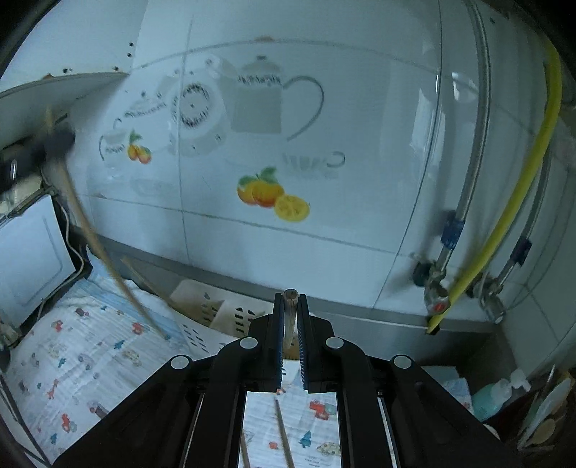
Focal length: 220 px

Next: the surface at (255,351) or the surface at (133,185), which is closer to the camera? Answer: the surface at (255,351)
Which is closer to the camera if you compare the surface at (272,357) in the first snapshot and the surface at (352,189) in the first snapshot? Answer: the surface at (272,357) in the first snapshot
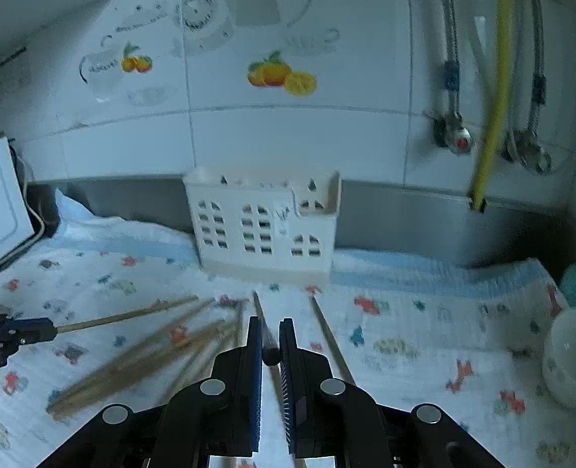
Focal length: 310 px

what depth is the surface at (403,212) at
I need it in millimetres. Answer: about 442mm
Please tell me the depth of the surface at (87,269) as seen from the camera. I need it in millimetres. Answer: about 448mm
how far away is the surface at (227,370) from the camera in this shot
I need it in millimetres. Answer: about 87mm
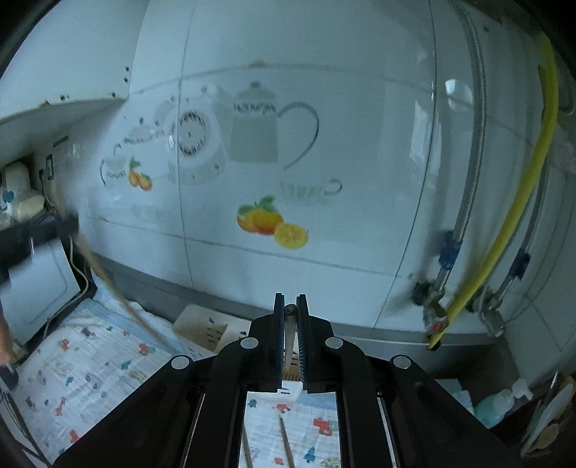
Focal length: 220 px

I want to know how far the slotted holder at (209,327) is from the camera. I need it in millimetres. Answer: about 310mm
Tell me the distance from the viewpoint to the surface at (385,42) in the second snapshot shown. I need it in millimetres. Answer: about 356mm
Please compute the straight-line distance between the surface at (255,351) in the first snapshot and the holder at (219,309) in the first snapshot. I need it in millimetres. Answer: about 237mm
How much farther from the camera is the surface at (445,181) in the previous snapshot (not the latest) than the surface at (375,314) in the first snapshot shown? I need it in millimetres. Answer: 101mm
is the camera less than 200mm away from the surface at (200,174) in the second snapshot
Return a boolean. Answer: false
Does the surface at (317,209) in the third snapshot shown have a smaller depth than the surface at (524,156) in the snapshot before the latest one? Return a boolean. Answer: true
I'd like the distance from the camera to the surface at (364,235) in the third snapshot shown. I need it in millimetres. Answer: about 270mm
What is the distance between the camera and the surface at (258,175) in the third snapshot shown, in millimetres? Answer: about 266mm
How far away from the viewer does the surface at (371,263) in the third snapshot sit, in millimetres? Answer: about 286mm
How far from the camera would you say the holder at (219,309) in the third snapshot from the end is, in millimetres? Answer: about 291mm
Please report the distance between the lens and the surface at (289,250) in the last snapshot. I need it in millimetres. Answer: about 305mm
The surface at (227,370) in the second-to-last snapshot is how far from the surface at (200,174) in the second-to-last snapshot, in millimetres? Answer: about 367mm
